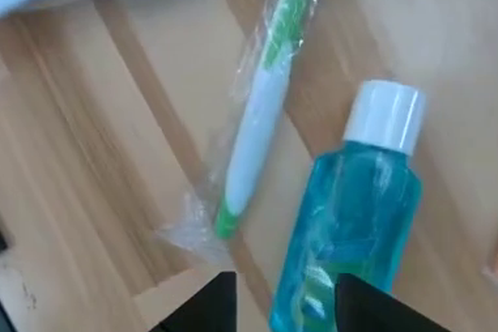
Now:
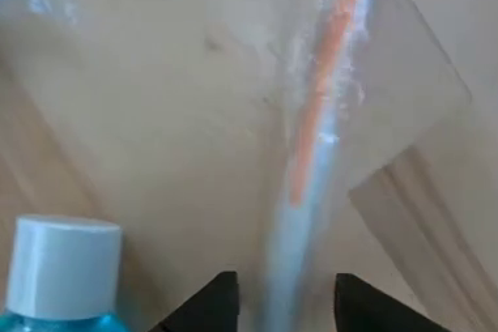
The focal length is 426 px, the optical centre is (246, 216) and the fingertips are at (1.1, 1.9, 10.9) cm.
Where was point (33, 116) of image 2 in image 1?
[360, 21]
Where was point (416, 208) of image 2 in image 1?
out of view
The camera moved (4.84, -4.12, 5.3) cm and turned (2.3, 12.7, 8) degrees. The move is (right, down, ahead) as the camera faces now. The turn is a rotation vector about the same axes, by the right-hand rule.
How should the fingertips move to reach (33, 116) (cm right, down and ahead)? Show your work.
Same point in image 1: (360, 21)
Lens distortion: small
Corrected for the turn = (360, 21) rotated by (-2.3, -12.7, -8) degrees = (237, 39)
Parallax in x = 237 - 33 = 204 px
Pixels from centre = 237 - 246 = -9 px
Depth = (focal length * move right - pixels from centre * move ahead) / parallax = (426 * 4.84 - (-9) * 5.3) / 204 = (2061.84 - (-47.7)) / 204 = 2109.54 / 204 = 10.3 cm
Right of the camera = (x - centre x) * depth / focal length = (33 - 246) * 10.3 / 426 = -5.2 cm
Down from the camera = (y - centre y) * depth / focal length = (116 - 216) * 10.3 / 426 = -2.4 cm
From the fingertips = (right, down, depth) - fingertips = (-5.2, -2.4, 10.3) - (1.1, 1.9, 10.9) = (-6.3, -4.3, -0.6) cm
Between the fingers? no
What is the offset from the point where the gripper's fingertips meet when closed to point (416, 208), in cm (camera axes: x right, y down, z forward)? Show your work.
Same point in image 1: out of view, so can't triangulate
Estimated depth ≈ 11.1 cm
Right of the camera = (x - centre x) * depth / focal length = (416 - 246) * 11.1 / 426 = 4.4 cm
Down from the camera = (y - centre y) * depth / focal length = (208 - 216) * 11.1 / 426 = -0.2 cm
From the fingertips = (right, down, depth) - fingertips = (4.4, -0.2, 11.1) - (1.1, 1.9, 10.9) = (3.3, -2.1, 0.2) cm
Between the fingers? no
